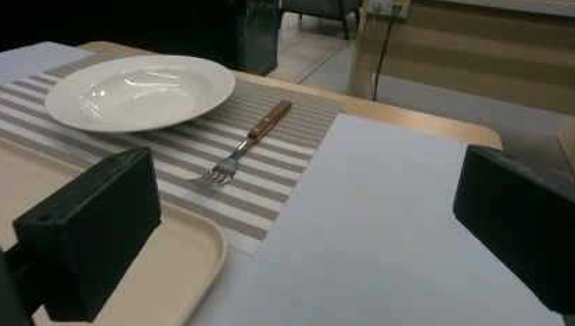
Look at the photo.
How far does the camera sit from the spot at <365, 156>, in metres? Roughly is fine. Answer in JSON. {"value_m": 0.34}
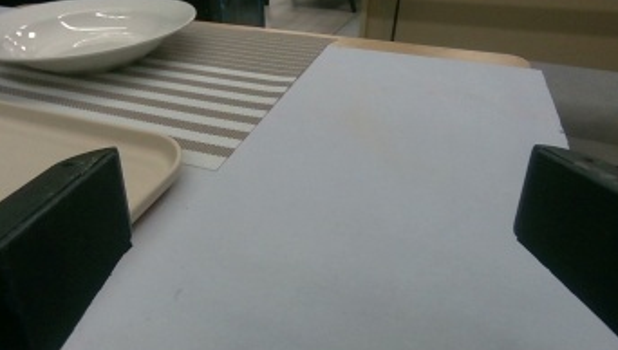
How far does the camera sit from the spot at <206, 35>, in metres? Roughly is fine. Answer in JSON. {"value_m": 0.46}
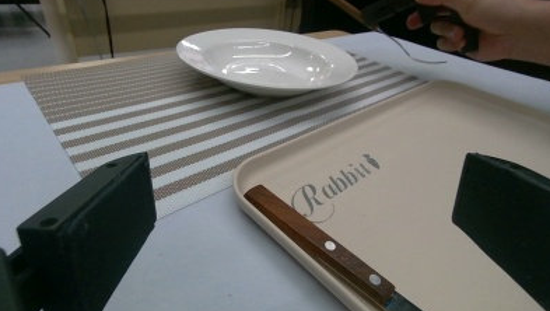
How far does the camera sit from the spot at <135, 296>, in metres? Roughly is fine. Answer in JSON. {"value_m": 0.14}
